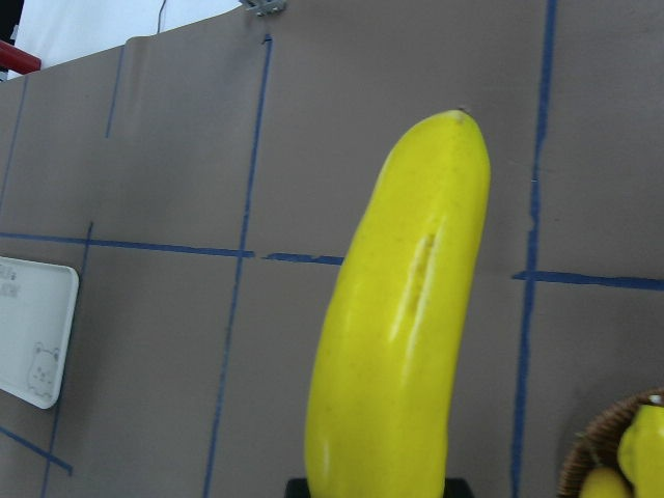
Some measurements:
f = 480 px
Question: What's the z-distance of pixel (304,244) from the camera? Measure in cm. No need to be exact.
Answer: Roughly 64 cm from the viewpoint.

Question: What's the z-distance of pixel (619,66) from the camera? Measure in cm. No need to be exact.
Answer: Roughly 47 cm from the viewpoint.

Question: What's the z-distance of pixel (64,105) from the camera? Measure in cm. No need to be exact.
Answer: Roughly 105 cm from the viewpoint.

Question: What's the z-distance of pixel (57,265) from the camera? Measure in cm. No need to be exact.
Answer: Roughly 96 cm from the viewpoint.

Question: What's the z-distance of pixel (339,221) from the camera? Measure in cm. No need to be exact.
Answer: Roughly 61 cm from the viewpoint.

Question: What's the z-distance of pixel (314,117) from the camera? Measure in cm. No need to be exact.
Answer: Roughly 66 cm from the viewpoint.

